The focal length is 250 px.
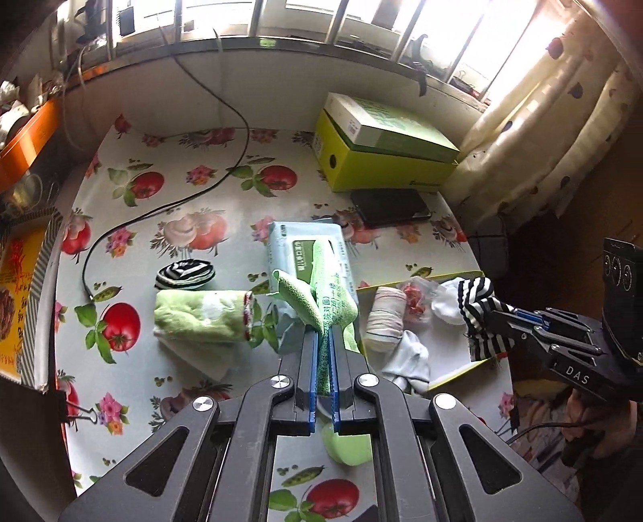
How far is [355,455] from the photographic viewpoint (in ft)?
0.648

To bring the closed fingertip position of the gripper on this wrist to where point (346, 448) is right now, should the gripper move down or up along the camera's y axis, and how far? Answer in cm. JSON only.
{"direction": "down", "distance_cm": 14.5}

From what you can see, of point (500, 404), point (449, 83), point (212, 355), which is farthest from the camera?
point (449, 83)

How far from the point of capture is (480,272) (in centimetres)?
39.1

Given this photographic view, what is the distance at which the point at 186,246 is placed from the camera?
32.0 cm

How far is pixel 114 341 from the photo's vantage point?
233 mm

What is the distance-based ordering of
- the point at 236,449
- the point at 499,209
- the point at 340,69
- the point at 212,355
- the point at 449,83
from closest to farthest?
1. the point at 236,449
2. the point at 212,355
3. the point at 340,69
4. the point at 449,83
5. the point at 499,209

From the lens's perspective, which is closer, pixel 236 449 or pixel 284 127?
pixel 236 449

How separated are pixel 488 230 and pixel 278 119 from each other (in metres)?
0.750

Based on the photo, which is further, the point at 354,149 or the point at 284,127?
the point at 284,127

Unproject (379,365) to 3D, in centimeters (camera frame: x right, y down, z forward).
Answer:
(7.9, 12.8, 30.6)

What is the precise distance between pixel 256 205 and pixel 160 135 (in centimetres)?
30.8

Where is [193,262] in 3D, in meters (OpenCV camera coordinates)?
(-0.162, -0.009, 0.290)

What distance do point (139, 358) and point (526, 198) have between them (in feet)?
3.762

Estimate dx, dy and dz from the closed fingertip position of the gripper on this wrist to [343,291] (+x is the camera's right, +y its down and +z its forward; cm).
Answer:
(1.4, -2.2, 0.8)

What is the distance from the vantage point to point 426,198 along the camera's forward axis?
50.2 centimetres

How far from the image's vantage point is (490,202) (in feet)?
1.650

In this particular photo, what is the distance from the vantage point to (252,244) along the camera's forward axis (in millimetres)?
346

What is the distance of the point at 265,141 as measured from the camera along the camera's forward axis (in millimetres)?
463

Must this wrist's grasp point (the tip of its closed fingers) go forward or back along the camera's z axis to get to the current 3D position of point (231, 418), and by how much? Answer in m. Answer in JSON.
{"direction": "back", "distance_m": 0.066}

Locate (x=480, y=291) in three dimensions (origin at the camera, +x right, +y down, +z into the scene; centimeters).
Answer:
(13.3, 1.8, 17.4)

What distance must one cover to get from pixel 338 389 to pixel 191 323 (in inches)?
7.93

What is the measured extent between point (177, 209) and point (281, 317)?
253mm

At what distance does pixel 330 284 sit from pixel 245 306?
0.441 ft

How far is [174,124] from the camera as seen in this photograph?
387 millimetres

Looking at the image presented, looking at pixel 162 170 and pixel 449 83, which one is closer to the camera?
pixel 162 170

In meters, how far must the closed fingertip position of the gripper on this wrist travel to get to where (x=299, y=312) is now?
0.018
